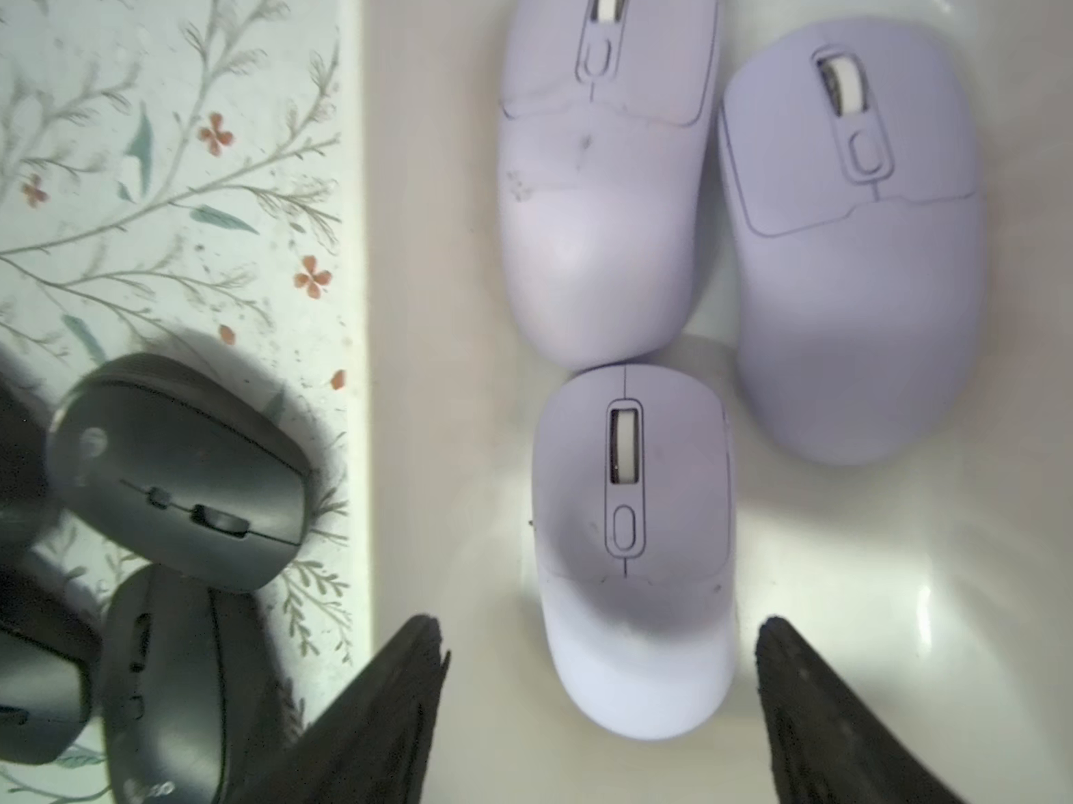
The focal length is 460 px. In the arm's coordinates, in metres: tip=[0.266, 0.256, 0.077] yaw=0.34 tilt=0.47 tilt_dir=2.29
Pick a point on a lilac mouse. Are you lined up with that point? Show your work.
Lilac mouse: at (633, 489)
Spot straight below the gripper: (616, 599)
Gap right in the picture ≈ 0.005 m
Gap up in the picture ≈ 0.026 m
Picture right, in the arm's axes = (cos(yaw), sin(yaw)) = (cos(0.34), sin(0.34)) = (0.943, 0.333)
Picture up, in the arm's axes = (-sin(yaw), cos(yaw)) = (-0.333, 0.943)
Move = gap right × picture right + gap up × picture up = 0.005 × (0.943, 0.333) + 0.026 × (-0.333, 0.943) = (-0.004, 0.026) m
New position = tip + move = (0.266, 0.256) + (-0.004, 0.026) = (0.262, 0.282) m
Length of the move = √((-0.004)² + 0.026²) = 0.026 m
Lined up (within 0.02 m)? 0.026 ≥ 0.02, so no
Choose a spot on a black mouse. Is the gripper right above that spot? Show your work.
Black mouse: at (182, 475)
Spot straight below the gripper: (616, 599)
Gap right in the picture ≈ -0.147 m
Gap up in the picture ≈ 0.020 m
Picture right, in the arm's axes = (cos(yaw), sin(yaw)) = (cos(0.34), sin(0.34)) = (0.943, 0.333)
Picture up, in the arm's axes = (-sin(yaw), cos(yaw)) = (-0.333, 0.943)
Move = gap right × picture right + gap up × picture up = -0.147 × (0.943, 0.333) + 0.020 × (-0.333, 0.943) = (-0.145, -0.030) m
New position = tip + move = (0.266, 0.256) + (-0.145, -0.030) = (0.121, 0.226) m
Length of the move = √((-0.145)² + (-0.030)²) = 0.148 m
Lined up (within 0.02 m)? 0.148 ≥ 0.02, so no
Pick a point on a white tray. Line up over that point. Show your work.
White tray: at (975, 589)
Spot straight below the gripper: (616, 599)
Gap right in the picture ≈ 0.106 m
Gap up in the picture ≈ -0.008 m, ignoring height (the point only appears above the landing spot because of the viewpoint)
Picture right, in the arm's axes = (cos(yaw), sin(yaw)) = (cos(0.34), sin(0.34)) = (0.943, 0.333)
Picture up, in the arm's axes = (-sin(yaw), cos(yaw)) = (-0.333, 0.943)
Move = gap right × picture right + gap up × picture up = 0.106 × (0.943, 0.333) + (-0.008) × (-0.333, 0.943) = (0.103, 0.028) m
New position = tip + move = (0.266, 0.256) + (0.103, 0.028) = (0.369, 0.284) m
Length of the move = √(0.103² + 0.028²) = 0.107 m
Lined up before the move (within 0.02 m)? 0.107 ≥ 0.02, so no
